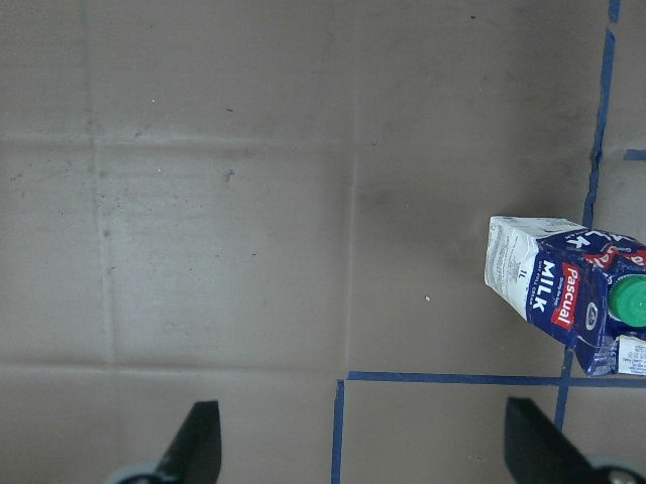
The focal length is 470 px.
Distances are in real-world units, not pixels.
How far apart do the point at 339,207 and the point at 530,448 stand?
0.353 m

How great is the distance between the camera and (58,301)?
48.6 cm

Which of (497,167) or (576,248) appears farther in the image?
(497,167)

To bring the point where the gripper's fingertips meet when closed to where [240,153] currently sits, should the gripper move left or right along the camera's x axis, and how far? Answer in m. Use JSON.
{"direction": "left", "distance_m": 0.097}

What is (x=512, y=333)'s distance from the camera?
19.26 inches

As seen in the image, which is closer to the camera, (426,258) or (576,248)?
(576,248)

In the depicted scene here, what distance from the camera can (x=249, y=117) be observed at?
1.471 ft

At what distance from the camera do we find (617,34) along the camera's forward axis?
431 mm

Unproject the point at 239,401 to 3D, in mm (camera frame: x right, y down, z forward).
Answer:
(-97, 177, 507)

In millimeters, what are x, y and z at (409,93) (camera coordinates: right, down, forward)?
(76, -139, 443)

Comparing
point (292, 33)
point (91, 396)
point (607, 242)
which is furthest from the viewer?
point (91, 396)

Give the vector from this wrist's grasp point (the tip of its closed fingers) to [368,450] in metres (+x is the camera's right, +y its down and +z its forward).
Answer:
(0.033, 0.175, 0.357)

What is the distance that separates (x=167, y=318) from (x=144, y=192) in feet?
0.436

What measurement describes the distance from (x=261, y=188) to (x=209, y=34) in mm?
150

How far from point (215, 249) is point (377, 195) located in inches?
6.78

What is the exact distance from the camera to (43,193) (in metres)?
0.464

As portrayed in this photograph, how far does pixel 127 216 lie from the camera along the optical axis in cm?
46.8

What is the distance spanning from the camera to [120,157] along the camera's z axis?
45.7 cm

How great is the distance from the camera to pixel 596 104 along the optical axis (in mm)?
443

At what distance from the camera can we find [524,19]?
42.9cm

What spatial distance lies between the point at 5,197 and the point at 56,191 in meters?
0.053

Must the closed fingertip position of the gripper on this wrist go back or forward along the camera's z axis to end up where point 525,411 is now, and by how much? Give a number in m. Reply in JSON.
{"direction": "back", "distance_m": 0.027}

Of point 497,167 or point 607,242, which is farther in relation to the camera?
point 497,167

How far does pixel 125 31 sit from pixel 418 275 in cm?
36.7

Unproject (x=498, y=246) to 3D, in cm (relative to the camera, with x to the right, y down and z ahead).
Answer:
(15.8, 0.7, 43.7)

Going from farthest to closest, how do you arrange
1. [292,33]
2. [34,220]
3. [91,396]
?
1. [91,396]
2. [34,220]
3. [292,33]

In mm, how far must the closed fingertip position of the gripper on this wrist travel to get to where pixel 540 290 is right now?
247
